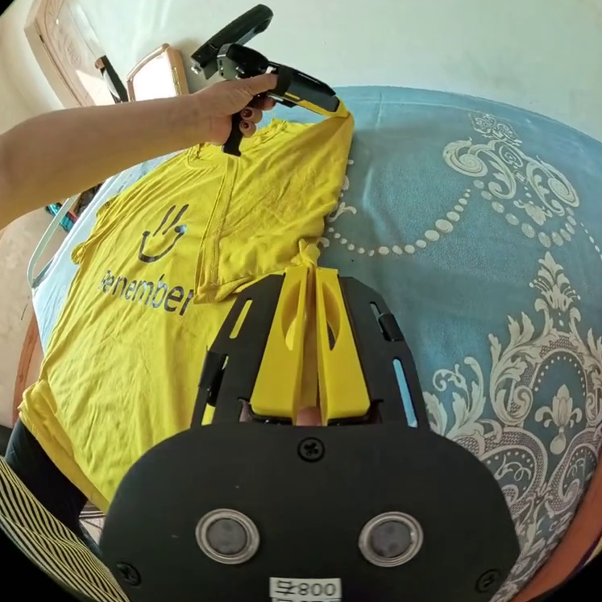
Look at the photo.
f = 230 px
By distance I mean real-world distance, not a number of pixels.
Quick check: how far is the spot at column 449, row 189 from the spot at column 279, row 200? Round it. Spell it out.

twenty-six centimetres

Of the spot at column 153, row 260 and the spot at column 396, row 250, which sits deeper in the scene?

the spot at column 153, row 260

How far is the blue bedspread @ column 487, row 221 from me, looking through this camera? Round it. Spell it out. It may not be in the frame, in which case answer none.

twenty-two centimetres

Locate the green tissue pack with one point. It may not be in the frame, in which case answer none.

none

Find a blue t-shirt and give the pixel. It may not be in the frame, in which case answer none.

none

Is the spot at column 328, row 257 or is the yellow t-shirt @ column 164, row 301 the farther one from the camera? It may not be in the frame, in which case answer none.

the yellow t-shirt @ column 164, row 301

